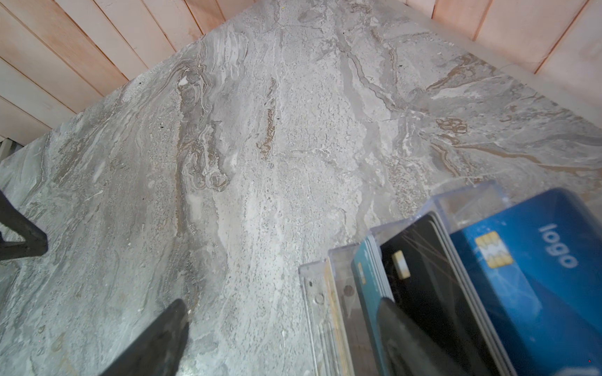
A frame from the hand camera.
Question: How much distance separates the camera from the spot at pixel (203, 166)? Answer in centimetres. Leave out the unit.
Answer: 27.2

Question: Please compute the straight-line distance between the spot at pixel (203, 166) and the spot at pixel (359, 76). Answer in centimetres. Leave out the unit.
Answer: 20.8

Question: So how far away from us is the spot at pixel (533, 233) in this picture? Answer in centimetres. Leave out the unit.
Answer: 8.4

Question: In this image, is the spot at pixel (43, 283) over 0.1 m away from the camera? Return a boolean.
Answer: True

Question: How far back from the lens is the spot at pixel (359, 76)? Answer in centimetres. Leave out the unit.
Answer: 27.4

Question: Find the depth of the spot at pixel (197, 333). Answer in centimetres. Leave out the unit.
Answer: 19.4

